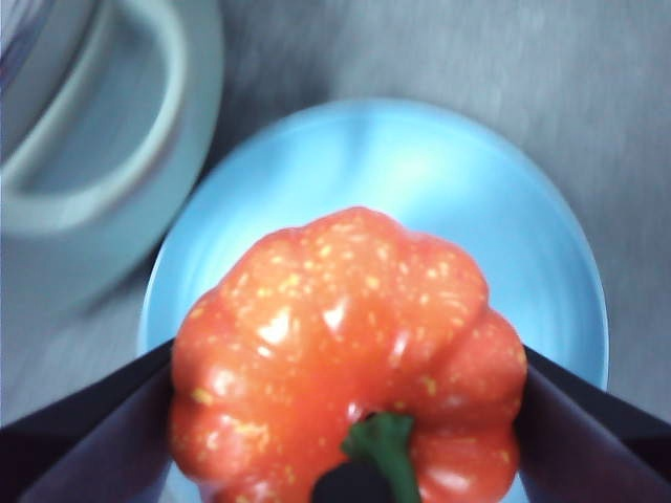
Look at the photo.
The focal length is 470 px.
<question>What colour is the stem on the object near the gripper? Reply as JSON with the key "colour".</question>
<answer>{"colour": "green"}</answer>
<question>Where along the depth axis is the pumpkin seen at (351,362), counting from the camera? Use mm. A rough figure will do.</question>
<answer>Somewhere near 86 millimetres.</answer>
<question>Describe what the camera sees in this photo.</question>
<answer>A shiny, ribbed red-orange object with yellow speckles, looking like a small toy pumpkin, is close to the camera between dark gripper fingers. Behind it is a round light blue plate on a dark grey surface. Part of a grey-green container with a handle shows at the upper left.</answer>
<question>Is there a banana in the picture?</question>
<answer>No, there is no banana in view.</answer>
